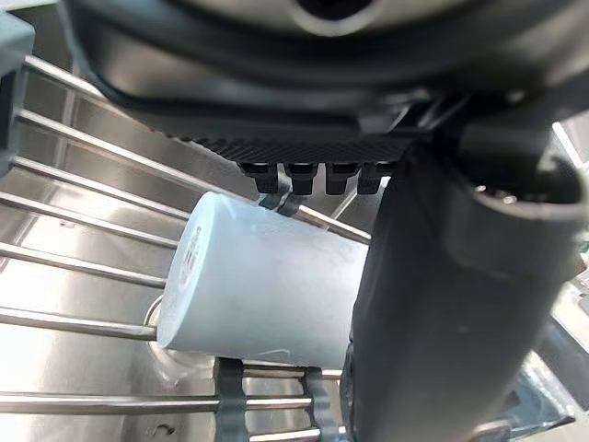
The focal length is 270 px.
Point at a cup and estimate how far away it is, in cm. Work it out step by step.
Pixel: (266, 289)
Edges: (247, 357), (277, 215)
Span in pixels = sqrt((277 - 247)**2 + (357 - 215)**2) = 145 px
Real span ~ 6.2 cm
Distance = focal length * real span / span in pixels = 270 * 6.2 / 145 = 11.5 cm
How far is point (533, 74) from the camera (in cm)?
4.1
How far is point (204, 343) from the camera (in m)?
0.107
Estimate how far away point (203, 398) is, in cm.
12.9
